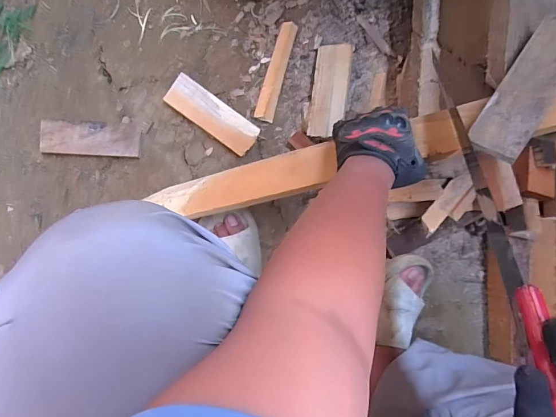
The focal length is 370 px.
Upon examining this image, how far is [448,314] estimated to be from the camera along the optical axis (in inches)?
27.81

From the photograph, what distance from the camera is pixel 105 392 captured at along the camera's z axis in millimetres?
163

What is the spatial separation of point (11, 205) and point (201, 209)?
14.53 inches

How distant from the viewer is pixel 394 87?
27.78 inches

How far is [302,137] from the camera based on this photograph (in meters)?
0.648

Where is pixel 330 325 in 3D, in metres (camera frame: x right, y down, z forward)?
(0.030, 0.067, 0.207)

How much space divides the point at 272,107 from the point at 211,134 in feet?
0.396

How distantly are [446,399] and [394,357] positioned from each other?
0.087 metres

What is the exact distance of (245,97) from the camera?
680mm

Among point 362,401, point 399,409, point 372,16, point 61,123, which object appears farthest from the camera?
point 372,16

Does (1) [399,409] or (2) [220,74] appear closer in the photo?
(1) [399,409]

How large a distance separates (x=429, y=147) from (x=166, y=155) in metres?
0.439

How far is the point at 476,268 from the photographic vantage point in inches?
28.02

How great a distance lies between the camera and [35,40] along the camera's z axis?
2.169 feet

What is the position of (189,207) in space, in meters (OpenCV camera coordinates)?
(-0.142, -0.001, 0.582)

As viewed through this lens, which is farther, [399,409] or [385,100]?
[385,100]

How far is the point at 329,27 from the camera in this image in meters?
0.692

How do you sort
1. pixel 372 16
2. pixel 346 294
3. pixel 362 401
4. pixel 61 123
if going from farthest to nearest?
1. pixel 372 16
2. pixel 61 123
3. pixel 346 294
4. pixel 362 401

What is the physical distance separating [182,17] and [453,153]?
52.6cm

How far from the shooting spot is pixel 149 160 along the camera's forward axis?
0.663 metres

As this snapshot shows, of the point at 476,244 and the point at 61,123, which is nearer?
the point at 61,123

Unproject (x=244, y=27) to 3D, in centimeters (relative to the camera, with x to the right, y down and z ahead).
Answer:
(-6.3, -33.0, 68.1)

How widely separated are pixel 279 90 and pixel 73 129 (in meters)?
0.375
